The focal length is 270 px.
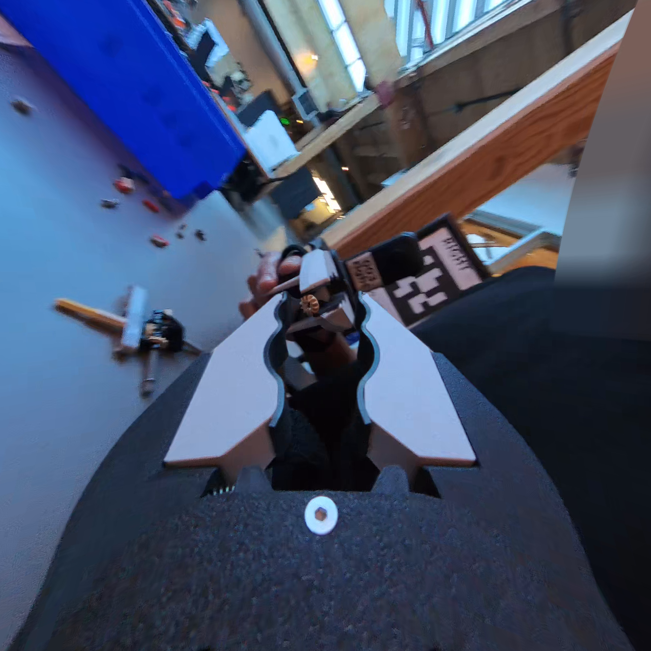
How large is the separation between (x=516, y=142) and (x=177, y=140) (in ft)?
2.890

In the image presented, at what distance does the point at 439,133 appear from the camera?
4650mm

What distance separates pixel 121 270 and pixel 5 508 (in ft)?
0.506

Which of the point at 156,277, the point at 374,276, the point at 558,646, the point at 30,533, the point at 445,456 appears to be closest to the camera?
the point at 558,646

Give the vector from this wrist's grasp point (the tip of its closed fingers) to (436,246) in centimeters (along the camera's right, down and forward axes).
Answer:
(26.8, -17.6, 50.4)

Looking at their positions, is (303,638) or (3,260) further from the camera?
(3,260)

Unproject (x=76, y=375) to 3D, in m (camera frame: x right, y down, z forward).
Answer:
(-0.120, 0.024, 0.132)

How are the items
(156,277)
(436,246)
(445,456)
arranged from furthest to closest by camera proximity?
(436,246)
(156,277)
(445,456)

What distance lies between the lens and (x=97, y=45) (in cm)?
26.8

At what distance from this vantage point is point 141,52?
27.3 cm

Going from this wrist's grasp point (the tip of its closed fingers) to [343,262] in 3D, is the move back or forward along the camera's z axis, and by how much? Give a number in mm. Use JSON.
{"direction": "forward", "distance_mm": 159}

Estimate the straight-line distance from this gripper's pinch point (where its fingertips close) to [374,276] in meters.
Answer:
0.161

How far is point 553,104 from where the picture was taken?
725 millimetres

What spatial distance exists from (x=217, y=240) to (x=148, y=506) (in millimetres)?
408

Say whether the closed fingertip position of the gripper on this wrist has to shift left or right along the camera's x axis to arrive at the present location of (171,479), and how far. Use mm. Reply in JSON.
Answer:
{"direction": "left", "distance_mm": 33}

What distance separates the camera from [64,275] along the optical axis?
0.157m

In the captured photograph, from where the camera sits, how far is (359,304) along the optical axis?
12.4cm

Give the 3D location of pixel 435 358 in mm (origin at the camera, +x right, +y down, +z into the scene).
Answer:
(37, 11, 93)

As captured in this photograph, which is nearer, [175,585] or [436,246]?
[175,585]

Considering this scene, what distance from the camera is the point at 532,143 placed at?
769 mm

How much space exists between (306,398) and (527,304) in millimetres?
268

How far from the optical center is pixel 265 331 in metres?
0.104

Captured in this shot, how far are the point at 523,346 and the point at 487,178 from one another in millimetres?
760

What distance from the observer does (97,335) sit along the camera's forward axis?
0.153 m

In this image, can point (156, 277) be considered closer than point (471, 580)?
No

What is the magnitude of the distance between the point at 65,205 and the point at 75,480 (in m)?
0.182

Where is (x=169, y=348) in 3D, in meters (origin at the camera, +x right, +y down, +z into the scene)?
(-0.108, 0.016, 0.189)
